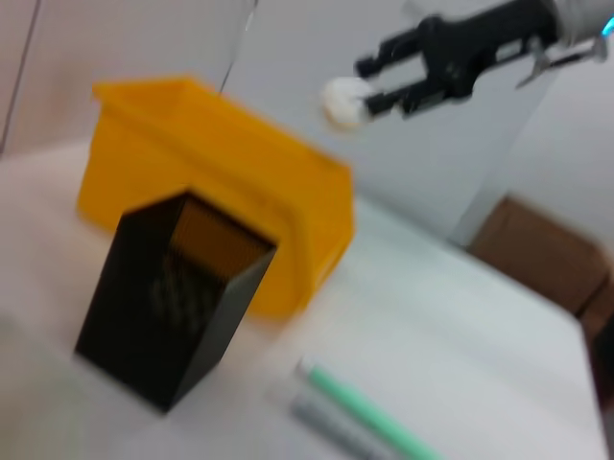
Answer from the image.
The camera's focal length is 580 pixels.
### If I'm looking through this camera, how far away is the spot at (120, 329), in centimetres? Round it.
34 centimeters.

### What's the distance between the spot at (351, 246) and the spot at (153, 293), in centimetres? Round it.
38 centimeters.

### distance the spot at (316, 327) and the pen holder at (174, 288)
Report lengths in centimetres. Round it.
21 centimeters.

